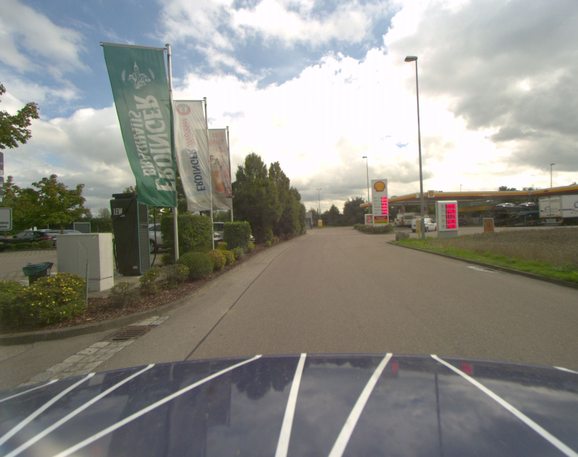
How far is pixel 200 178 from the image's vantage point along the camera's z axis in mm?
10193

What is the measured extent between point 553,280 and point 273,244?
1429 cm

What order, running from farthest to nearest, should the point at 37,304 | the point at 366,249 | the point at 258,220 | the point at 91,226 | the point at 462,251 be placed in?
the point at 91,226 → the point at 258,220 → the point at 366,249 → the point at 462,251 → the point at 37,304

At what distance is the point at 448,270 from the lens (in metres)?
7.95

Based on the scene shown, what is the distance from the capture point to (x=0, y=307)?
13.6 ft

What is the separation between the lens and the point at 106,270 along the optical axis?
237 inches

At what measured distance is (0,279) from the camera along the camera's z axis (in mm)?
9125

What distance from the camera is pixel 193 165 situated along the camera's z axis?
10.0 metres

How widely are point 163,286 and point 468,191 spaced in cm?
4734

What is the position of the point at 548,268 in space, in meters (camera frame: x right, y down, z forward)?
(7.09, 1.09, 6.49)

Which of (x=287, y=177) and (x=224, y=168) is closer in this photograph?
(x=224, y=168)

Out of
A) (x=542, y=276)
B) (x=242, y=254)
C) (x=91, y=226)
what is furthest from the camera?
(x=91, y=226)

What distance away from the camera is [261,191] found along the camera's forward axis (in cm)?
1557

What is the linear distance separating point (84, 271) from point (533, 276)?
1082 cm

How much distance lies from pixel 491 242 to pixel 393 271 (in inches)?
304

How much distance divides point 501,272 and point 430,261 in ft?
9.43

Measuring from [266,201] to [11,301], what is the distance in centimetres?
1207

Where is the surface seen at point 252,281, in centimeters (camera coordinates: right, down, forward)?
(-107, 156, 766)

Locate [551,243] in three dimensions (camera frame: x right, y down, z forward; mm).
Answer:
(11136, 649, 10047)

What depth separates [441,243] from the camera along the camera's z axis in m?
13.5

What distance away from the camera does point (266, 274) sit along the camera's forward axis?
854 cm

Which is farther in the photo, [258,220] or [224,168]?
[258,220]

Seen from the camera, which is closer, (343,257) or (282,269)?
(282,269)
